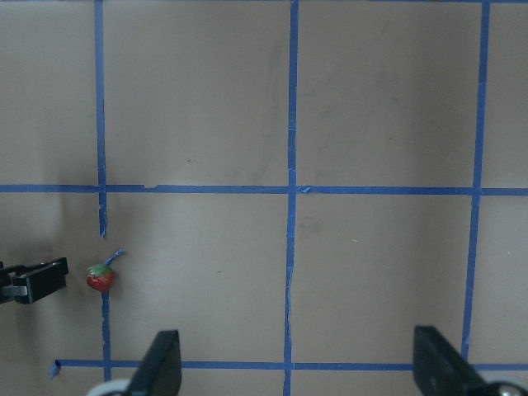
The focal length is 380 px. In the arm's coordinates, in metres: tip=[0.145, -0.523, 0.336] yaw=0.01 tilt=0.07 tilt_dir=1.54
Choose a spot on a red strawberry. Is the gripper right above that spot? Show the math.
Red strawberry: at (100, 275)
Going straight down, the gripper lands at: (276, 234)
Gap right in the picture ≈ -0.222 m
Gap up in the picture ≈ -0.043 m
Picture right, in the arm's axes = (cos(yaw), sin(yaw)) = (cos(0.01), sin(0.01)) = (1.000, 0.010)
Picture up, in the arm's axes = (-sin(yaw), cos(yaw)) = (-0.010, 1.000)
Move = gap right * picture right + gap up * picture up = -0.222 * (1.000, 0.010) + (-0.043) * (-0.010, 1.000) = (-0.222, -0.045) m
Target = tip + move = (0.145, -0.523) + (-0.222, -0.045) = (-0.077, -0.568) m
Length of the move = sqrt((-0.222)^2 + (-0.045)^2) = 0.227 m
Lined up (within 0.02 m)? 0.227 >= 0.02, so no
